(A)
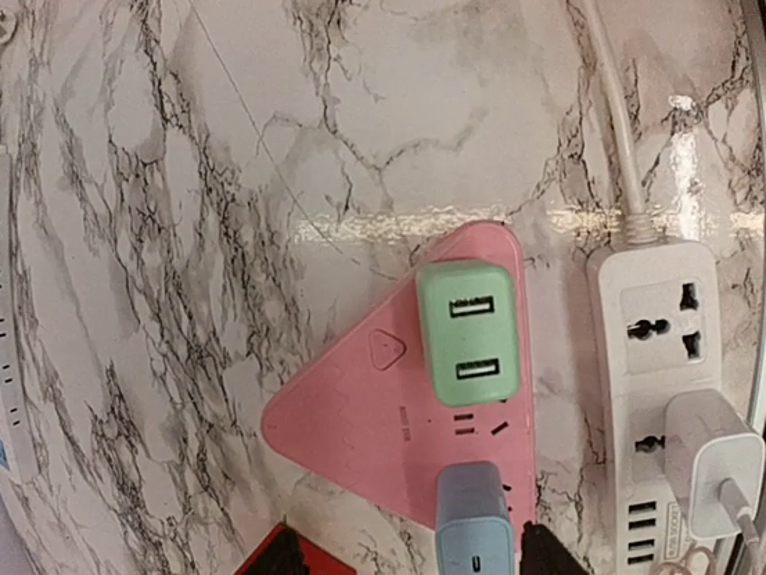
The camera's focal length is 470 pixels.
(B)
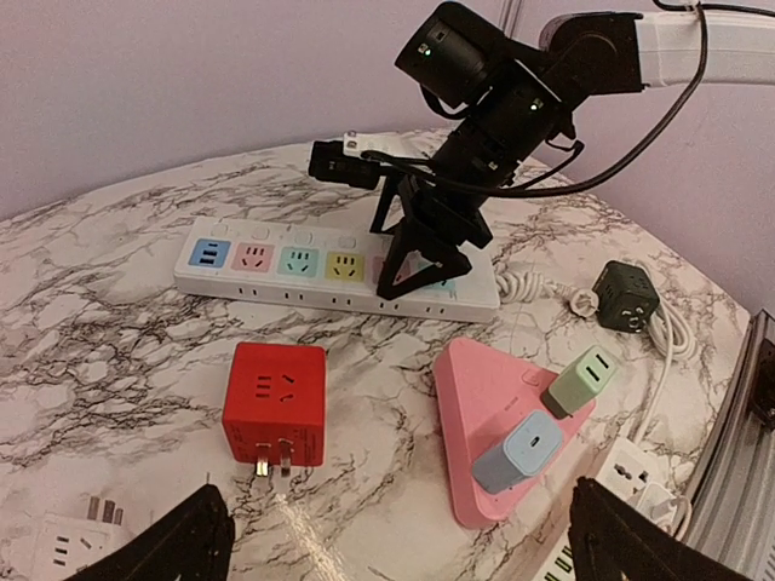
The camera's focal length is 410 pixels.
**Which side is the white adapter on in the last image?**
Left

